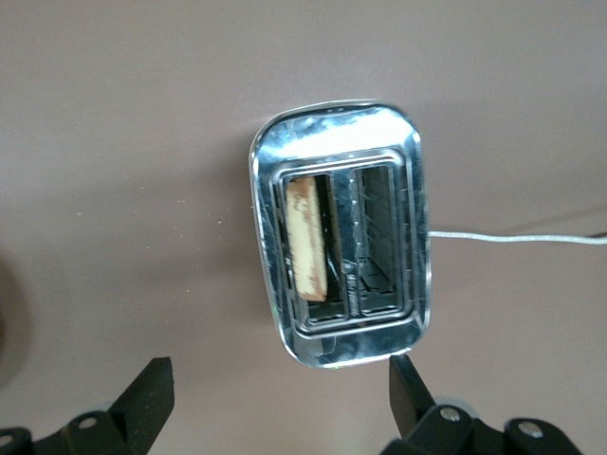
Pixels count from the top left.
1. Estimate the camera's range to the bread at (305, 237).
about 12.6 inches
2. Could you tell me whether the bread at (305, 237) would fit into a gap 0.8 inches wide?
no
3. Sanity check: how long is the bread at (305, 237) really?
about 4.4 inches
